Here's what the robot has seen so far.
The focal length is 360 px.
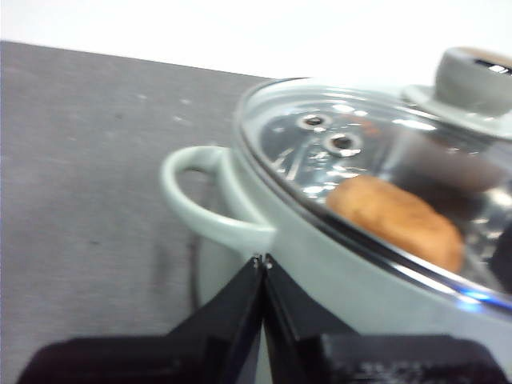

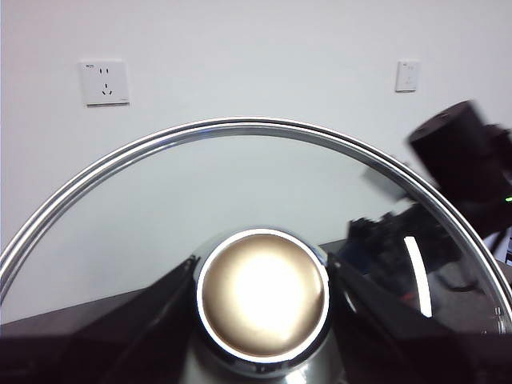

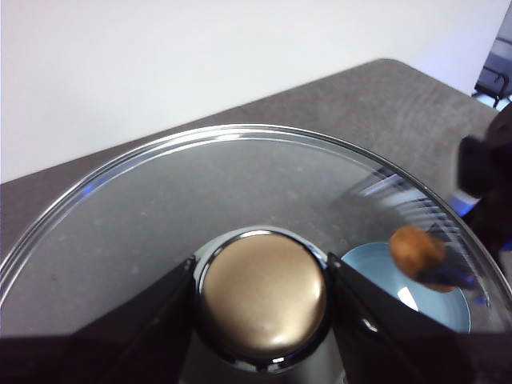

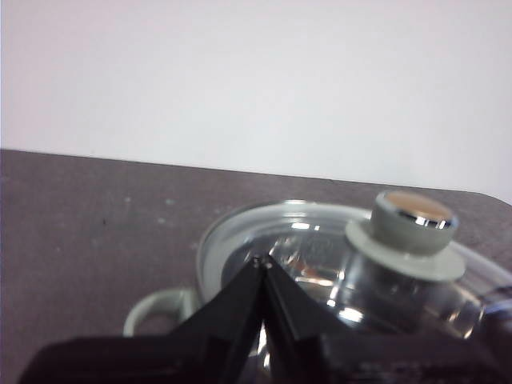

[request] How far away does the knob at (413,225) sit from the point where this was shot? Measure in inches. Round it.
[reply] 8
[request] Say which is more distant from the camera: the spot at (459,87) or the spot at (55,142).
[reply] spot at (459,87)
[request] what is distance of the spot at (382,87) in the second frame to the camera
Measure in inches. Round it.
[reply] 43
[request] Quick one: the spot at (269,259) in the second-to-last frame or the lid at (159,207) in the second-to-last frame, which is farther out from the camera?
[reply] lid at (159,207) in the second-to-last frame
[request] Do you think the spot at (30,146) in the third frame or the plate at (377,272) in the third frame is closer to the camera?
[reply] plate at (377,272) in the third frame
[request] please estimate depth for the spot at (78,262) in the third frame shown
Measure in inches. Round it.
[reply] 21
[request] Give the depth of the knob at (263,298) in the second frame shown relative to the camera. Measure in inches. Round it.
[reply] 4
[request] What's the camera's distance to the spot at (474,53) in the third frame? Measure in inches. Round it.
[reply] 57
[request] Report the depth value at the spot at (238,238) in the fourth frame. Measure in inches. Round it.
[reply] 11
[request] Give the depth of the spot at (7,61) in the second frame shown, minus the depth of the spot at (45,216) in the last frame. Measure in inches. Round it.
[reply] 8
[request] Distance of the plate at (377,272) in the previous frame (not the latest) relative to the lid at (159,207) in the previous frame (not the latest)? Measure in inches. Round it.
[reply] 14
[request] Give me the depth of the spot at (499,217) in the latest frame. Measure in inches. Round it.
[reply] 36
